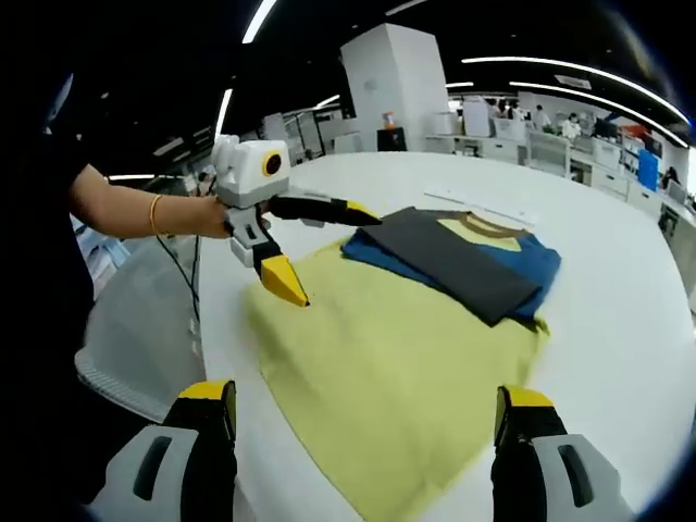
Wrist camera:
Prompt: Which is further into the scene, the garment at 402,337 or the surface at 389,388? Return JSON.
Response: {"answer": "garment at 402,337"}

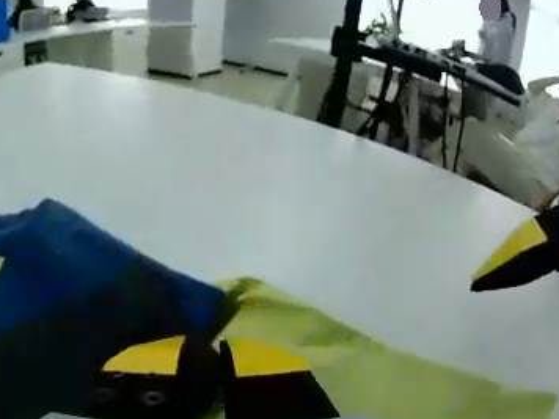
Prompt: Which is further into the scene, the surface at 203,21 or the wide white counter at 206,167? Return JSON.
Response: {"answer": "surface at 203,21"}

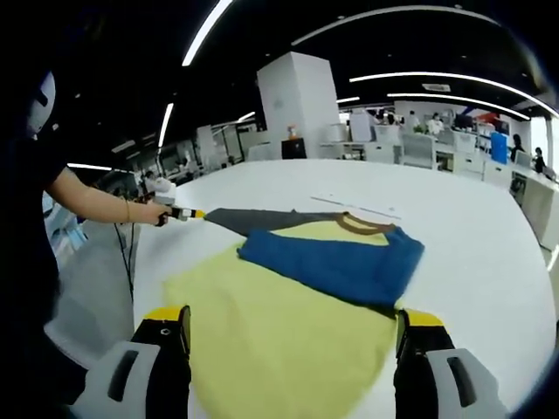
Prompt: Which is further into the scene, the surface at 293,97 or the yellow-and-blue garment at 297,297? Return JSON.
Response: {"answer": "surface at 293,97"}

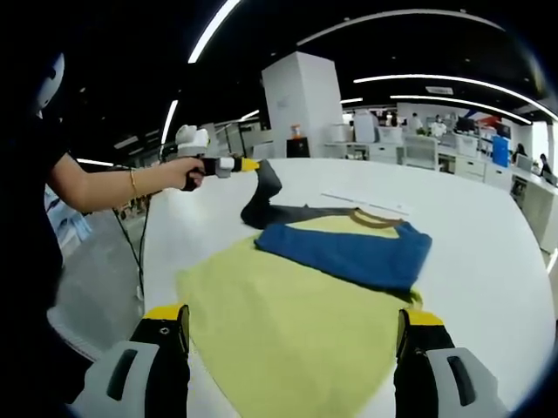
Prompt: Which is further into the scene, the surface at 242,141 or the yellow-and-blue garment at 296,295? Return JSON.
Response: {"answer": "surface at 242,141"}

